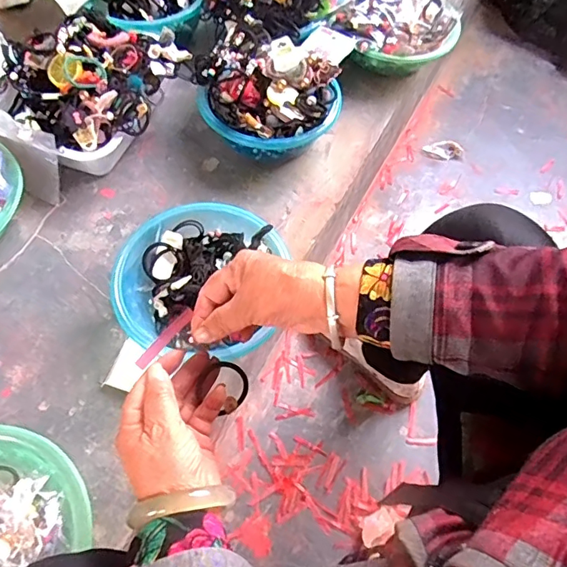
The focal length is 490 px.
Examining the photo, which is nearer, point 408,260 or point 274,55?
point 408,260

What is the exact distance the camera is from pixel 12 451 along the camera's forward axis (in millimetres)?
540

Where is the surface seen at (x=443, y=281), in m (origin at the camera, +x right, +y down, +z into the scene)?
(0.111, -0.002, 0.343)

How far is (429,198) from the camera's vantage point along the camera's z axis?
3.453 feet

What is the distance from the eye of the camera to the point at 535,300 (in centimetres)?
32.2

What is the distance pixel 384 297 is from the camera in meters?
0.348

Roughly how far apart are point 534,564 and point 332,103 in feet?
2.339

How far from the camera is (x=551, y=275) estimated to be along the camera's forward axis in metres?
0.325

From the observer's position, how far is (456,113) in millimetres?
1178

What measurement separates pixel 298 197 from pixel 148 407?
1.641 feet

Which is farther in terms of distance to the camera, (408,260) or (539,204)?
(539,204)

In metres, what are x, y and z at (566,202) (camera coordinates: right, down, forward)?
(0.609, -0.174, 1.062)

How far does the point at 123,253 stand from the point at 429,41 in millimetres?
631

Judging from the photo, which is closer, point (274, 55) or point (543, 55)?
point (274, 55)

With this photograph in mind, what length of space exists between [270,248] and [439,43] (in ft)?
1.674

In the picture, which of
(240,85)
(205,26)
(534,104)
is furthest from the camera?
(534,104)

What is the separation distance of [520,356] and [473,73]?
113.9 cm

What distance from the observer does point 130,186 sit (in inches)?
30.74

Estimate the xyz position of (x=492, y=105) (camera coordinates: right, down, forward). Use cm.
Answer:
(50.3, -42.8, 118.9)

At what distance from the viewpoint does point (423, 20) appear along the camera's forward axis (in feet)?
2.808

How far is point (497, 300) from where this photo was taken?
0.328m

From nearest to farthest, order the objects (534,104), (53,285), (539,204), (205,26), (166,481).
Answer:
1. (166,481)
2. (53,285)
3. (205,26)
4. (539,204)
5. (534,104)

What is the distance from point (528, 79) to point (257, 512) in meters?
1.216
